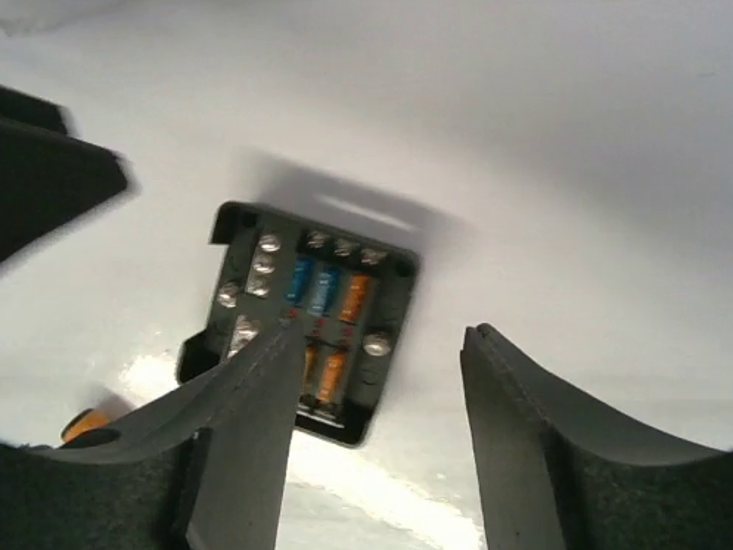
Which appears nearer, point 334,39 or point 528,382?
point 528,382

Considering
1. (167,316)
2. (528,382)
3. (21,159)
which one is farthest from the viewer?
(167,316)

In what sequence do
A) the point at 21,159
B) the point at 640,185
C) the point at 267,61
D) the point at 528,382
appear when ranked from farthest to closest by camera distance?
the point at 267,61, the point at 640,185, the point at 21,159, the point at 528,382

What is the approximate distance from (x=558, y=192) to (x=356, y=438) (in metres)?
0.140

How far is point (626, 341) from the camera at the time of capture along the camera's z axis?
25.4 cm

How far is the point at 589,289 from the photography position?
25.5 centimetres

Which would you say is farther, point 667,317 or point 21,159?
point 667,317

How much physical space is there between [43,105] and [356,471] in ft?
0.667

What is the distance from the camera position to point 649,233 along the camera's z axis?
0.815 feet

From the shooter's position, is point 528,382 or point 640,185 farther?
point 640,185

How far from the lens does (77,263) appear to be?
30.1 cm

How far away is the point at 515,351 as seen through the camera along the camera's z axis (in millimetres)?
119

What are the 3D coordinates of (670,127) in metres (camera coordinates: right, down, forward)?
(0.132, -0.064, 0.243)

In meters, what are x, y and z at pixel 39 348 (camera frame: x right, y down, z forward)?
(-0.171, 0.038, 0.310)

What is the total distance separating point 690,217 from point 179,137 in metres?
0.240

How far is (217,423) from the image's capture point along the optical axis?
8.2cm

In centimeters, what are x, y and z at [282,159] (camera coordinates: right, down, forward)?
(-4.0, -5.5, 27.6)

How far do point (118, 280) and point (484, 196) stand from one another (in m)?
0.186

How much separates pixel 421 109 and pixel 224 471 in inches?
8.33

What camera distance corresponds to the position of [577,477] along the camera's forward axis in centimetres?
6.1

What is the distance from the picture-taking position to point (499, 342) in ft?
0.406

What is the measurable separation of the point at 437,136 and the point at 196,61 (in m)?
0.122

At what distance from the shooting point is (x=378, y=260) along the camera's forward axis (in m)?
0.250
